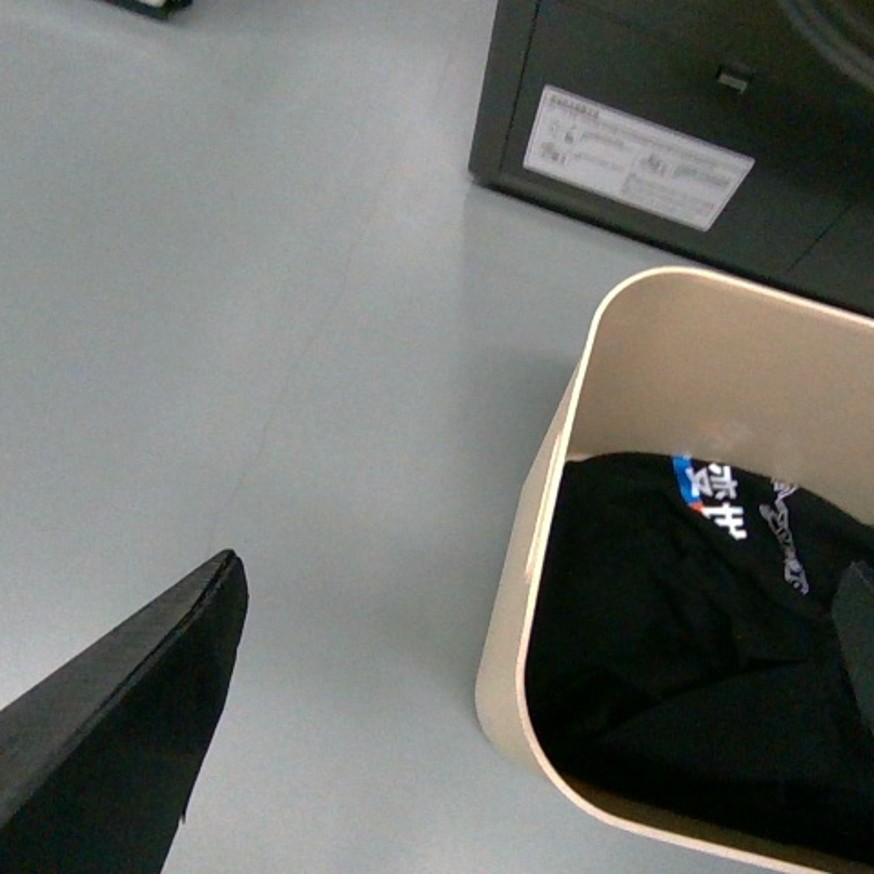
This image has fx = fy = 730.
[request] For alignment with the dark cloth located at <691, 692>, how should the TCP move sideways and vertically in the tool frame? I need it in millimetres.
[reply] 125 millimeters right, 283 millimeters down
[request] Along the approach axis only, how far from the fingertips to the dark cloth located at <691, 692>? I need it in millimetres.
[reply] about 228 millimeters
